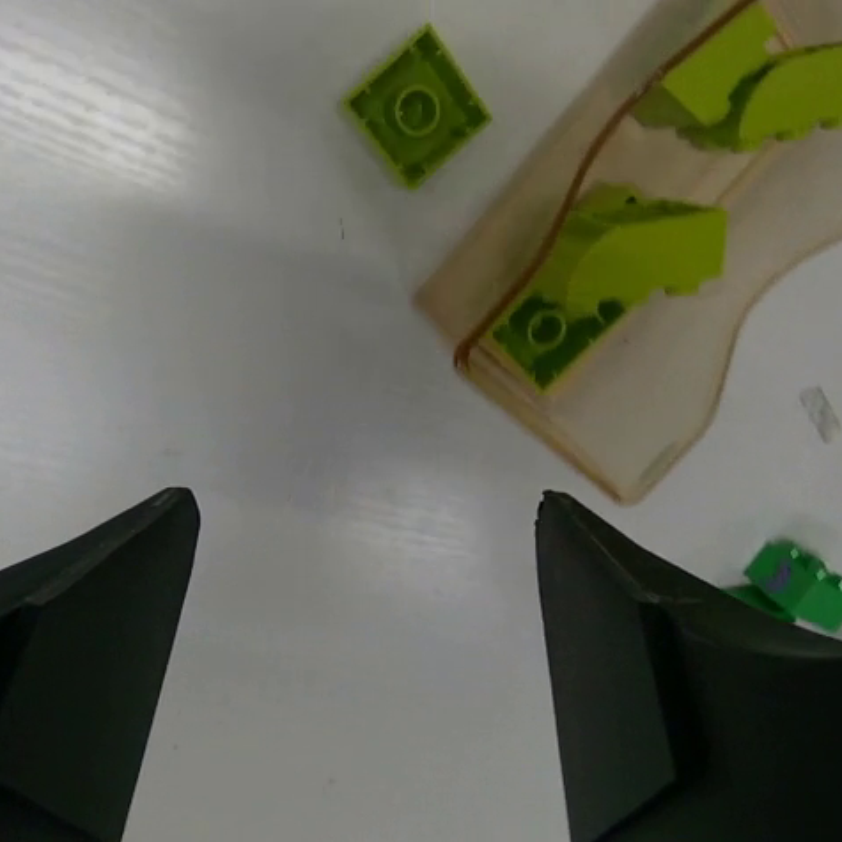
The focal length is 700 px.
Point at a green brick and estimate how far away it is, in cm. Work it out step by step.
Position in the image: (417, 105)
Opposite edges: (375, 146), (460, 71)
Size in pixels = sqrt((460 - 375)^2 + (146 - 71)^2) = 113 px
Real size ≈ 3.1 cm
Distance = focal length * real size / size in pixels = 700 * 3.1 / 113 = 19.2 cm
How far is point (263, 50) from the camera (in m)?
0.201
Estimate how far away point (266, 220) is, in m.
0.220
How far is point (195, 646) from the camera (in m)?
0.279
